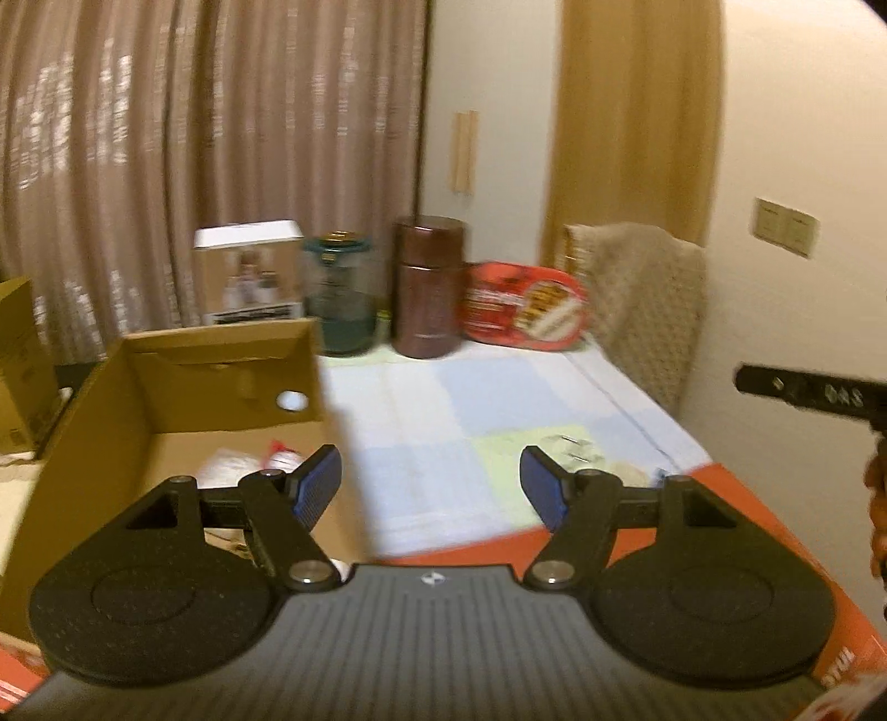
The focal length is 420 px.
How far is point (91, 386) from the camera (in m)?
0.26
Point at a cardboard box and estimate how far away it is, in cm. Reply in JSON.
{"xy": [171, 396], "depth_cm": 38.4}
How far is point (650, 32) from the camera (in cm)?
56.9
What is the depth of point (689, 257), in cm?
78.2
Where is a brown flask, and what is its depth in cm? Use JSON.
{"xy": [429, 246], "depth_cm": 54.6}
